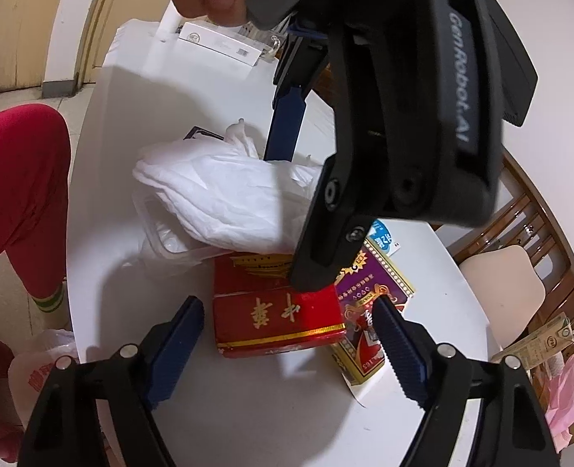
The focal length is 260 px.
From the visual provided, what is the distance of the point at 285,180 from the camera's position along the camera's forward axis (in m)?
0.11

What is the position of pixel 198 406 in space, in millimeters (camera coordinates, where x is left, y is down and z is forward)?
(41, 79, 93)

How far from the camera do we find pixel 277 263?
12.1cm

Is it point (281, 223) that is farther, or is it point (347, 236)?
point (281, 223)

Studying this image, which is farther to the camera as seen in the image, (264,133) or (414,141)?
(264,133)

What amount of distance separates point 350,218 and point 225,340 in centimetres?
7.6

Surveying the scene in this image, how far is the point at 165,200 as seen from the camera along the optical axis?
0.09m

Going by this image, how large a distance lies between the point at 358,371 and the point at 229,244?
9.3cm

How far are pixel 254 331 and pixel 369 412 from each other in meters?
0.10

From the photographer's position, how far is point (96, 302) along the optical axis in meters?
0.10

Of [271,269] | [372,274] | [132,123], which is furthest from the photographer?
[132,123]

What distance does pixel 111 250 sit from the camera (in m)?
0.12

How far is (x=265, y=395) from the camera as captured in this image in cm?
11.2

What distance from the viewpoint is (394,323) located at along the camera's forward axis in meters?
0.09

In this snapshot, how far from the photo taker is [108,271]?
0.361 ft

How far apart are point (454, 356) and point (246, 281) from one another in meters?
0.09

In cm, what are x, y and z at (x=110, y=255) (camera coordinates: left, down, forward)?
(9.6, 1.2, 11.6)

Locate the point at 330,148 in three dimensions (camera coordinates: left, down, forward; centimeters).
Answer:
(-6.4, -12.6, 36.2)

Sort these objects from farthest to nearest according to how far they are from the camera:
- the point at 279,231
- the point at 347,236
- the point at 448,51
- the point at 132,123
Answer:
1. the point at 132,123
2. the point at 279,231
3. the point at 347,236
4. the point at 448,51

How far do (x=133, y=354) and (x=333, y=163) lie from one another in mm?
88

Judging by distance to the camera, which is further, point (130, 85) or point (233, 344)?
point (130, 85)

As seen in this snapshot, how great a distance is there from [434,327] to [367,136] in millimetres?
244

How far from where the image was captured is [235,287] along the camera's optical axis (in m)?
0.12
